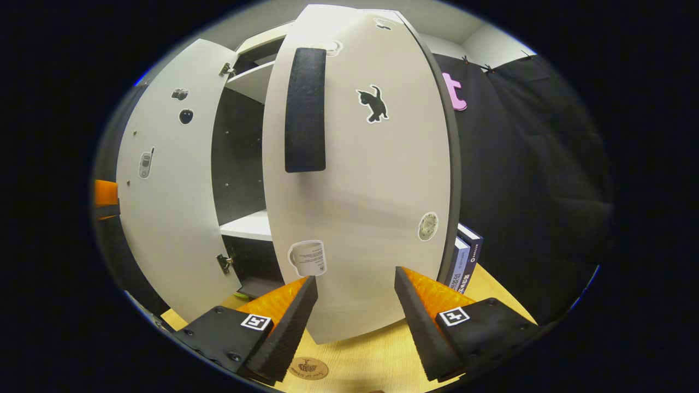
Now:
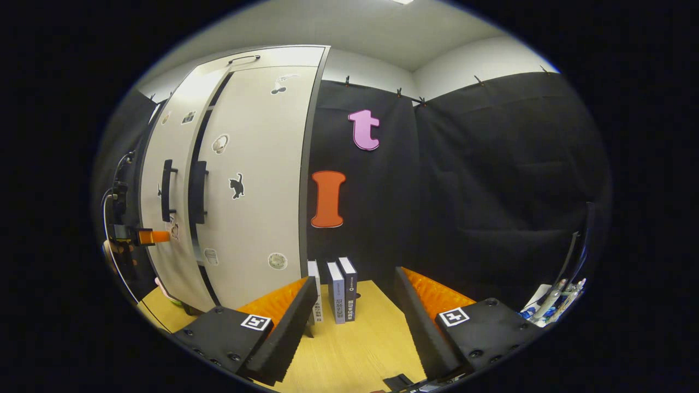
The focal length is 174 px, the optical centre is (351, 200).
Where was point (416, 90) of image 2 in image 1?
[473, 59]
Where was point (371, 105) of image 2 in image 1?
[446, 69]
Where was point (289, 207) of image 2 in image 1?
[443, 147]
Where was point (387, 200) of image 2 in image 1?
[485, 164]
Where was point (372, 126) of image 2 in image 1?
[456, 88]
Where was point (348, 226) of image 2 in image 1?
hidden
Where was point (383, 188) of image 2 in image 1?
[480, 151]
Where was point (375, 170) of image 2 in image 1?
[471, 131]
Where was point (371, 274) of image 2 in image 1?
hidden
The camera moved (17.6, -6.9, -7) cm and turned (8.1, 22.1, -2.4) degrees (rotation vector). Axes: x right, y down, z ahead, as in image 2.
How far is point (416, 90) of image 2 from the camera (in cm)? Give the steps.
Match in image 1: (473, 59)
Lens distortion: too large to triangulate
Depth by eye ≈ 124.4 cm
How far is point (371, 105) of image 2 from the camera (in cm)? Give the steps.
Match in image 1: (446, 69)
Lens distortion: too large to triangulate
Depth by eye ≈ 92.8 cm
